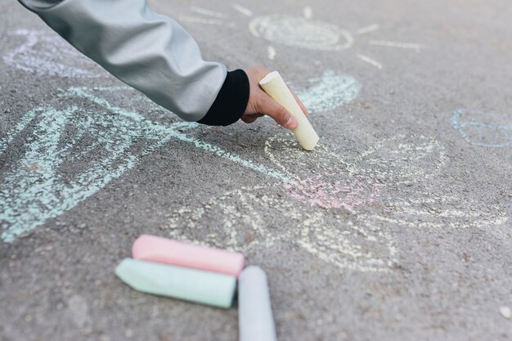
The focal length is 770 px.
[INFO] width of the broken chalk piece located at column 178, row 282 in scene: 2.4 cm.
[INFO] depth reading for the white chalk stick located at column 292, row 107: 80.4 cm.
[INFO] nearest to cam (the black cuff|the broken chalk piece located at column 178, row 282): The broken chalk piece.
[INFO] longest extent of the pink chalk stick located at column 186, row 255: 9.3 cm.
